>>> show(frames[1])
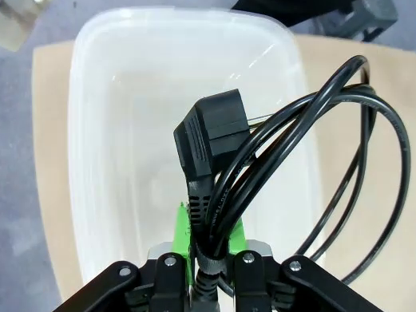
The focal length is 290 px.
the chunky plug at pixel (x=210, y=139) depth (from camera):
123 mm
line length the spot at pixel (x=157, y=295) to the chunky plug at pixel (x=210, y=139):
66 mm
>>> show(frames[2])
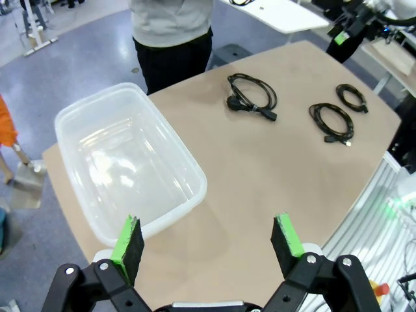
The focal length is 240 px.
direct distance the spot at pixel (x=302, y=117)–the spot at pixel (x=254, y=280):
490 mm
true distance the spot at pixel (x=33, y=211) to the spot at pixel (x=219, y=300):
1472 mm
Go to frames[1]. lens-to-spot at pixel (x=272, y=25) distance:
262 mm
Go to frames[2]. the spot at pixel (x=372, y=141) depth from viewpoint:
667 mm
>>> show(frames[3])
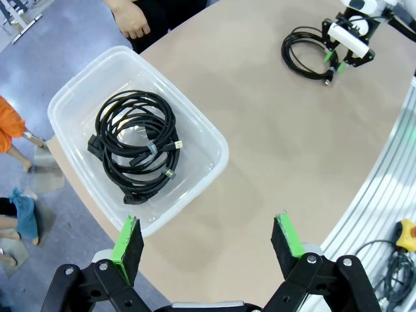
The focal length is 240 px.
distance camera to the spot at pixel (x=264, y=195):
433 mm
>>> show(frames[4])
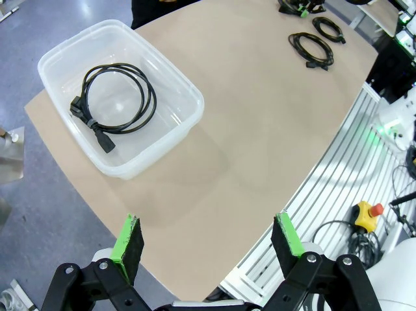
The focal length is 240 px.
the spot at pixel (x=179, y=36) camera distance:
589 mm
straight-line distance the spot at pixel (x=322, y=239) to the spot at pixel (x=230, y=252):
352 mm
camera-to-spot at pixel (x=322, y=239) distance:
607 mm
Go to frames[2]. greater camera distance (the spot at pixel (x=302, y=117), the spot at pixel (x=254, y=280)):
the spot at pixel (x=302, y=117)
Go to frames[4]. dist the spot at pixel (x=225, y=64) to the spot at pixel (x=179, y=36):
159 mm
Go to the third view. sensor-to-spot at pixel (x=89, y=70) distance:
406 mm
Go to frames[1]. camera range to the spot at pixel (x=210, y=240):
132 mm
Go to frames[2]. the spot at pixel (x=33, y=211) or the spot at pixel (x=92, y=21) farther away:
the spot at pixel (x=92, y=21)
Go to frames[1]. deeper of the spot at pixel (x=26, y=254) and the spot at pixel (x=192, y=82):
the spot at pixel (x=26, y=254)
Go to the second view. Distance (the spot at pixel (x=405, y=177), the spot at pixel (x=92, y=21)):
3615 mm
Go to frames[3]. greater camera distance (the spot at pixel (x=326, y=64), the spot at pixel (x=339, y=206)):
the spot at pixel (x=326, y=64)
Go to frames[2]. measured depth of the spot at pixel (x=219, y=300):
395 mm
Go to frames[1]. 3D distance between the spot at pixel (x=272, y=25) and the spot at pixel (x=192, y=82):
127 mm
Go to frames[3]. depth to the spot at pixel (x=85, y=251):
1278 mm
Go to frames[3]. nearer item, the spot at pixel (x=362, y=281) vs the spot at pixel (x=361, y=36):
the spot at pixel (x=362, y=281)
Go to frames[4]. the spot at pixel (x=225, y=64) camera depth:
574 mm
